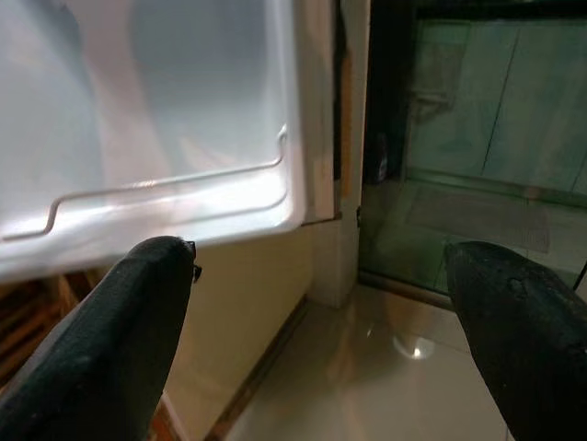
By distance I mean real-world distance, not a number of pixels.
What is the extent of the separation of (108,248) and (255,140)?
149 mm

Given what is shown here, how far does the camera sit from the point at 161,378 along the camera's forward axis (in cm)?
7.9

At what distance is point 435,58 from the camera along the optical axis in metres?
0.904

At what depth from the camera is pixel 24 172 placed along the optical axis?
309mm

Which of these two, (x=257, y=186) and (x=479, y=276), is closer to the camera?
(x=479, y=276)

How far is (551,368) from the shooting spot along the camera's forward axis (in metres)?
0.063

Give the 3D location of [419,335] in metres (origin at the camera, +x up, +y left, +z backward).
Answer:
(-0.302, -0.330, -0.979)

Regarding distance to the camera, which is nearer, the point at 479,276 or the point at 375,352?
the point at 479,276

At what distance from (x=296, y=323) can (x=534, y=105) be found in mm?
804

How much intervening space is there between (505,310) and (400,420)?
88.9cm

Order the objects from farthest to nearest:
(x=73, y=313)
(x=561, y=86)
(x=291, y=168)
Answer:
(x=561, y=86), (x=291, y=168), (x=73, y=313)

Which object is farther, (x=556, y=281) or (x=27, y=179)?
(x=27, y=179)

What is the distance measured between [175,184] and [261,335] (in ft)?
2.054

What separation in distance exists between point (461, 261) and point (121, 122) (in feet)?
0.956

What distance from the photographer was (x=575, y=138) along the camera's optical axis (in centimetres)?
88.0

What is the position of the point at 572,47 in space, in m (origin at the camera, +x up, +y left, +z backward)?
(0.376, -0.607, -0.804)

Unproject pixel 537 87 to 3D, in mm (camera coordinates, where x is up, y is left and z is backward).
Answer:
(311, -568, -858)

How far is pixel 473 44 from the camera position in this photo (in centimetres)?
85.9

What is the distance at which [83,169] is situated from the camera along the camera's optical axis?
315mm

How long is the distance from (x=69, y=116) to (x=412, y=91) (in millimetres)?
882

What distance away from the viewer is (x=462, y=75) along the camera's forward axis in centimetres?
90.2

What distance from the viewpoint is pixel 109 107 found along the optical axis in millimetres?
293

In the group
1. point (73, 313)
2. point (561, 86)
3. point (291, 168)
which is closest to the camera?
point (73, 313)
